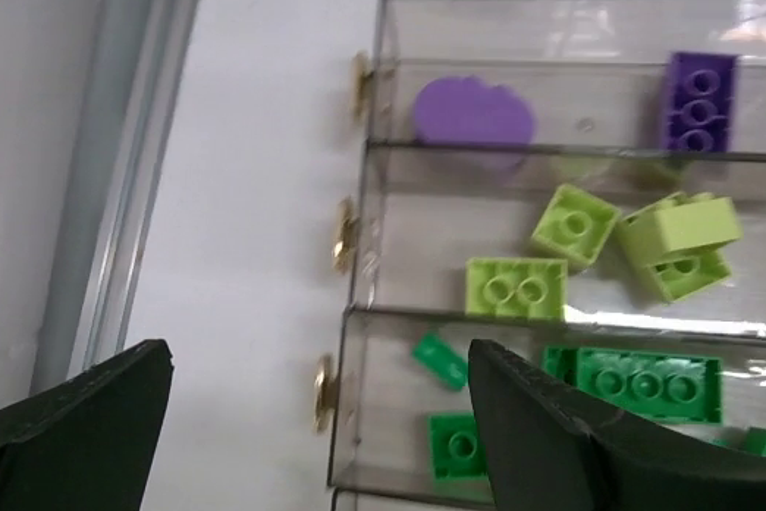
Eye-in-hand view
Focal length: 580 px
Does the bright green brick located at (524, 288) have a width larger than 5 cm? no
How big is the bright green brick located at (524, 288) along its longest side? Use cm. Digits only. 4.6
Compute the depth of the bright green brick located at (524, 288) in camera coordinates. Use cm. Digits only. 28.5
